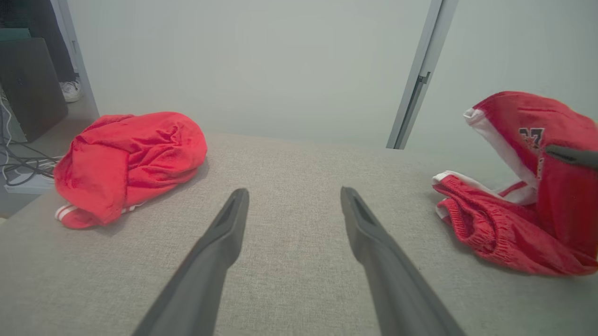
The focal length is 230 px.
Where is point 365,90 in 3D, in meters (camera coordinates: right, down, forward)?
(0.202, -0.235, 0.717)

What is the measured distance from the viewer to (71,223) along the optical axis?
0.231 meters

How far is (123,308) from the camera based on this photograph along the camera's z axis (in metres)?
0.172

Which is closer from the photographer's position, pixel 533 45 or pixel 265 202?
pixel 265 202

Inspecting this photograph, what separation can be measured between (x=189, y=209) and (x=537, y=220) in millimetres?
394

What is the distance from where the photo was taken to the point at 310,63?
67.9 cm

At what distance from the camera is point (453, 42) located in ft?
2.167

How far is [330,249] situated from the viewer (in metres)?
0.233

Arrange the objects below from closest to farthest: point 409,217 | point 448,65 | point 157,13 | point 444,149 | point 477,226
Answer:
point 477,226, point 409,217, point 157,13, point 448,65, point 444,149

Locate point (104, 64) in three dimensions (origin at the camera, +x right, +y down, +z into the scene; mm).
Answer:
(-561, -301, 660)

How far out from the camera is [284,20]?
62.7cm

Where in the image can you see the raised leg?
(529, 130)

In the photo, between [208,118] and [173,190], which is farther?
[208,118]

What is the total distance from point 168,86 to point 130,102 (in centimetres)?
14.1

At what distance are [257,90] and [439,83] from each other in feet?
1.823

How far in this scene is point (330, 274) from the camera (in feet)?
0.692

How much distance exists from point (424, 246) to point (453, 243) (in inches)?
1.46

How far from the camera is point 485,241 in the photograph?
0.762 ft
